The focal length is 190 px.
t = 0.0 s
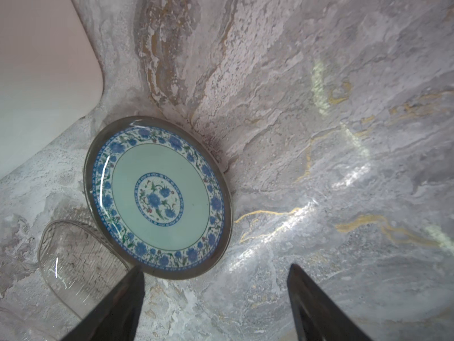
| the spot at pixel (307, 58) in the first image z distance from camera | 13cm |
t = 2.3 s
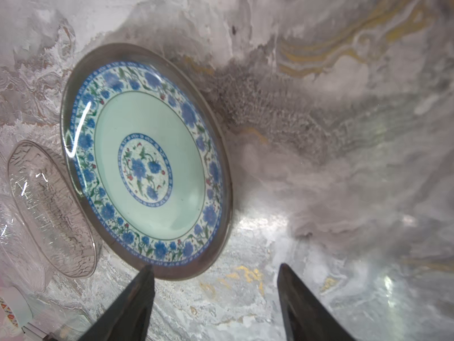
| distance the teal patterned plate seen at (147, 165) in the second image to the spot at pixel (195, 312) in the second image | 13cm |
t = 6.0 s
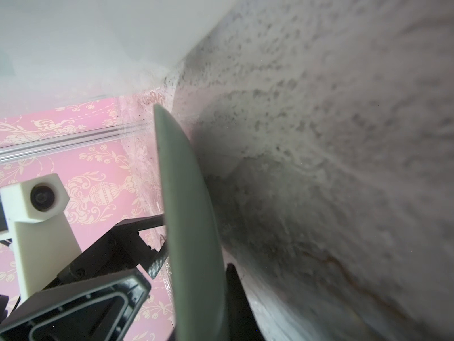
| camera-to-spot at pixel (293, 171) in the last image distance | 6cm |
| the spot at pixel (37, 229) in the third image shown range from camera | 14cm |
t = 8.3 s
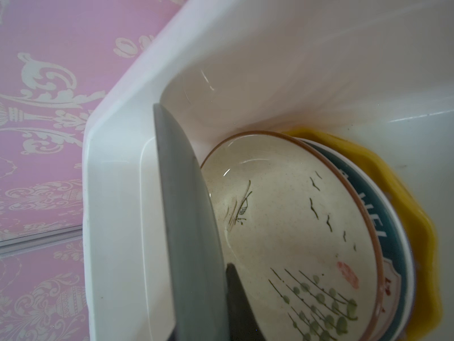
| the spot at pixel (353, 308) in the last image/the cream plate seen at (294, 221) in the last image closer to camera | The spot at pixel (353, 308) in the last image |
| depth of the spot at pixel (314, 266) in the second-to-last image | 7cm |
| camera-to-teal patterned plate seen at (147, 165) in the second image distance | 14cm |
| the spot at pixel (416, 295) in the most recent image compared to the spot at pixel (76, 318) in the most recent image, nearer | The spot at pixel (416, 295) in the most recent image |
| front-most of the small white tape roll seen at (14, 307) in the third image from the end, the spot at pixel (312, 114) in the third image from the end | The spot at pixel (312, 114) in the third image from the end |
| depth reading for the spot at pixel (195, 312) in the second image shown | 17cm |
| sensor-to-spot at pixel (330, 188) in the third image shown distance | 6cm |
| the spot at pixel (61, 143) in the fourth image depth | 28cm |
